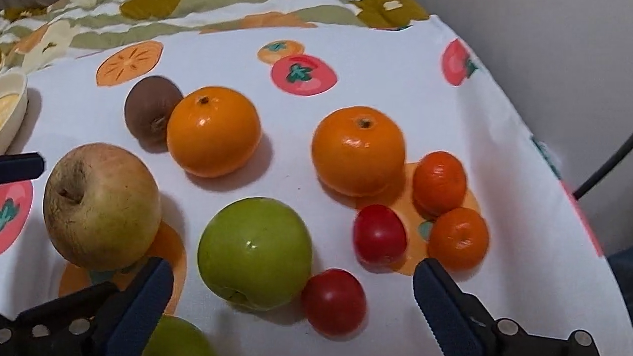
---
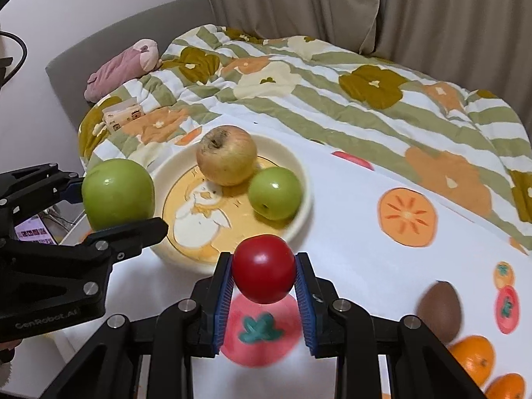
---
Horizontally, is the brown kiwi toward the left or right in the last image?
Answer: right
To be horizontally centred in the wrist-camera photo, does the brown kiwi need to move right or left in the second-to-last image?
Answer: right
